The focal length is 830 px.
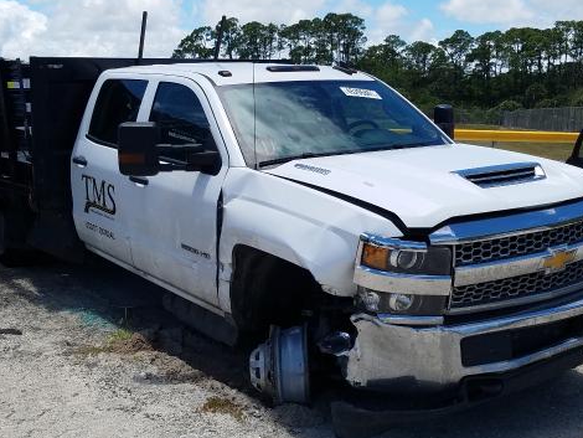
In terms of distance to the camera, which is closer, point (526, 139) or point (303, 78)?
point (303, 78)

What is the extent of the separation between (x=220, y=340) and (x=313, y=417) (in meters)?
0.81

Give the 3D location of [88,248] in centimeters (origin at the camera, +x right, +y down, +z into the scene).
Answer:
(-166, 24, 680)

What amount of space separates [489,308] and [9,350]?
3438 mm

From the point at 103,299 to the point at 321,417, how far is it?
3.08 meters

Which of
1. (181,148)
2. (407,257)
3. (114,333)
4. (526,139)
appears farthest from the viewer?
(526,139)

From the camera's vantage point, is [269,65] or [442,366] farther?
[269,65]

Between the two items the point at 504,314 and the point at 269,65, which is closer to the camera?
the point at 504,314

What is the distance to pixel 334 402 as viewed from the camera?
166 inches

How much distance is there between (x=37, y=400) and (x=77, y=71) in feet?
9.80

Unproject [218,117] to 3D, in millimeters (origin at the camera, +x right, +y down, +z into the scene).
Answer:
(-446, -625, 5120)

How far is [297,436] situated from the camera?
443 cm

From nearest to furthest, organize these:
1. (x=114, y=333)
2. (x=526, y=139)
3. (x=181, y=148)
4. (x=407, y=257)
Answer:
(x=407, y=257), (x=181, y=148), (x=114, y=333), (x=526, y=139)

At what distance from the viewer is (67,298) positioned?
7168 millimetres

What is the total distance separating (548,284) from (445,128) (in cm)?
253

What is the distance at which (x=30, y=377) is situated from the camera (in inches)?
207

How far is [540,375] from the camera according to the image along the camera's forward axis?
4.20 meters

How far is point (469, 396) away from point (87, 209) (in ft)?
11.8

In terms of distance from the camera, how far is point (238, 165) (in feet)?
15.9

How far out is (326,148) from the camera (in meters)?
5.07

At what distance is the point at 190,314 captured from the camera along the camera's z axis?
5469 millimetres

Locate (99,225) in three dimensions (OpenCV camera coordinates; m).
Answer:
(-1.46, 0.05, 6.34)

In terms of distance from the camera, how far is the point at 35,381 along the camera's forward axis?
17.1 feet
